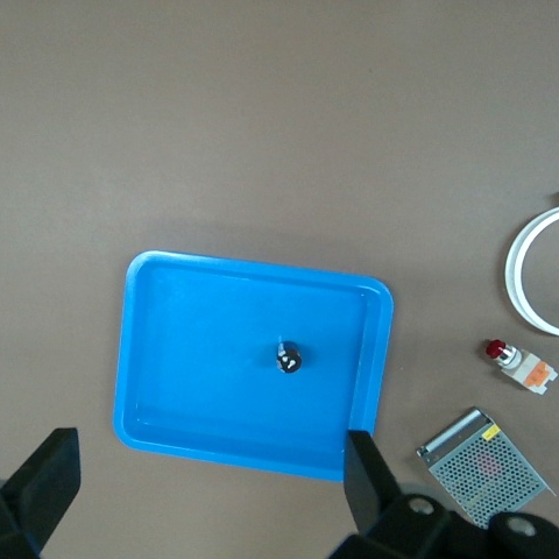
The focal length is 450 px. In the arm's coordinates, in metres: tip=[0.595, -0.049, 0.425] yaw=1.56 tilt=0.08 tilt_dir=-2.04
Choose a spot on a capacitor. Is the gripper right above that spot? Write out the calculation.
Capacitor: at (288, 355)
Spot straight below the gripper: (255, 314)
Error right in the picture ≈ 0.040 m
Error up in the picture ≈ -0.045 m
Picture right, in the arm's axes = (cos(yaw), sin(yaw)) = (cos(1.56), sin(1.56)) = (0.011, 1.000)
Picture up, in the arm's axes = (-sin(yaw), cos(yaw)) = (-1.000, 0.011)
Move = error right × picture right + error up × picture up = 0.040 × (0.011, 1.000) + (-0.045) × (-1.000, 0.011) = (0.045, 0.040) m
Goal = tip + move = (0.595, -0.049) + (0.045, 0.040) = (0.640, -0.009) m
Distance to move = √(0.045² + 0.040²) = 0.060 m
Lined up (within 0.02 m)? 0.060 ≥ 0.02, so no
